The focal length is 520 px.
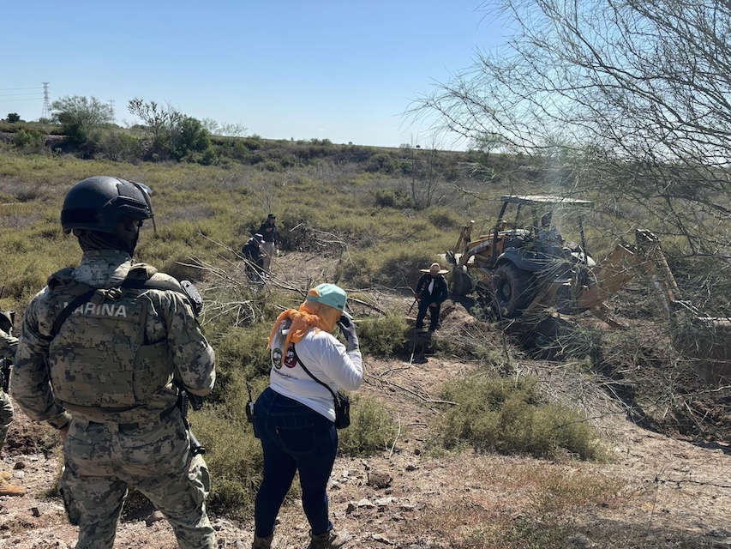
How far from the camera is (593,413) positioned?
225 inches

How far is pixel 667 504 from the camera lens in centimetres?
362

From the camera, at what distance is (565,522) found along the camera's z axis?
3.14 meters

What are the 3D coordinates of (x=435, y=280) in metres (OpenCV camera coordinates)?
(1.11, 0.10, 8.22)

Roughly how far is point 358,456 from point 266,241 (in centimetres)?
654

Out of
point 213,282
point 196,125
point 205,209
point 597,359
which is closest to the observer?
point 597,359

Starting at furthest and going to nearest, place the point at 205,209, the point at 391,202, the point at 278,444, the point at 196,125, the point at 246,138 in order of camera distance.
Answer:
1. the point at 246,138
2. the point at 196,125
3. the point at 391,202
4. the point at 205,209
5. the point at 278,444

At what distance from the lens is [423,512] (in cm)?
348

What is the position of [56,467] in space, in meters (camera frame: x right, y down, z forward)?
(-2.42, 1.51, 4.09)

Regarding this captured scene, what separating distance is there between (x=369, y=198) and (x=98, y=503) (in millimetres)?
20274

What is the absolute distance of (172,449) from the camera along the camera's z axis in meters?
2.17

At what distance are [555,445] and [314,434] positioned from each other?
3.23 m

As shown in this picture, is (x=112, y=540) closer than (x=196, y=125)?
Yes

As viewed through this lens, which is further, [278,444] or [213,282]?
[213,282]

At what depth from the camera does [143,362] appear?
2.06 meters

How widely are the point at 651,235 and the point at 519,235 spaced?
129 cm

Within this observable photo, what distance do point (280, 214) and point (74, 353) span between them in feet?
47.5

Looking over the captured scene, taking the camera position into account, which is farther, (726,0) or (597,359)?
(597,359)

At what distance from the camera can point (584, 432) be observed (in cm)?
503

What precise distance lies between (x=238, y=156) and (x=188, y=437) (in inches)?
1523

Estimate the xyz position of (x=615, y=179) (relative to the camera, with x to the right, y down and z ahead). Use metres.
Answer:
(1.44, -0.54, 3.00)

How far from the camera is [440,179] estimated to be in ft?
66.2

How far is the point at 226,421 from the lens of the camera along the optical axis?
4570 millimetres
